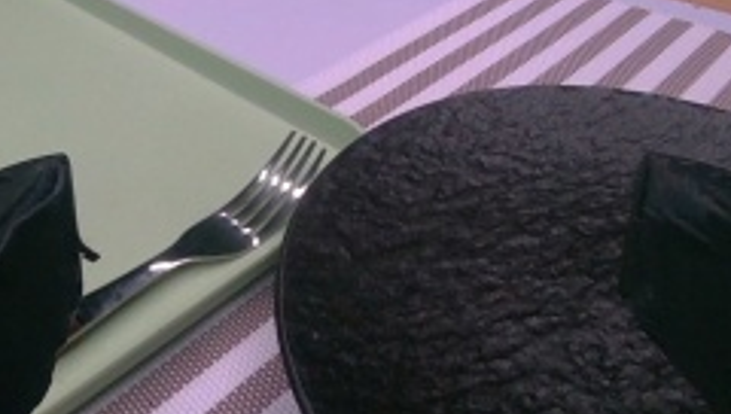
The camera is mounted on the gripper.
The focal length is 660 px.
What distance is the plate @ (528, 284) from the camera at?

Maybe 21.7 centimeters.

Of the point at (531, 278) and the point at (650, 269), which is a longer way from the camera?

Farther: the point at (531, 278)

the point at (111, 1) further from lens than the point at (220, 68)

yes

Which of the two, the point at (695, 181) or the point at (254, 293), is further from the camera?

It's the point at (254, 293).

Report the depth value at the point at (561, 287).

I'd estimate 21.7 centimeters.

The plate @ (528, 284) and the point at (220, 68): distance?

17.8 centimeters or so.

